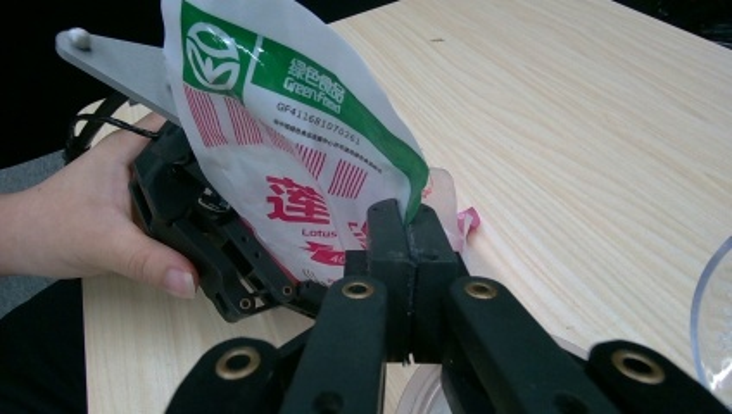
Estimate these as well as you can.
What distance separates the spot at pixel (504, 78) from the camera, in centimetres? It's roughly 35.9 cm from the lens.
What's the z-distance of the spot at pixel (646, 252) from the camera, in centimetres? Somewhere near 23.8 cm.
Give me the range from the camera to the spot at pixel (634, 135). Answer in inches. It's about 11.9 in away.
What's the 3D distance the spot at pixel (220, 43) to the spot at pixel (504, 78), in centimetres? It comes to 33.3 cm.
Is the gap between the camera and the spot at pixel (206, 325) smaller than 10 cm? no
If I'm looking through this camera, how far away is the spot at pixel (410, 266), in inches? Depth: 3.1 in.
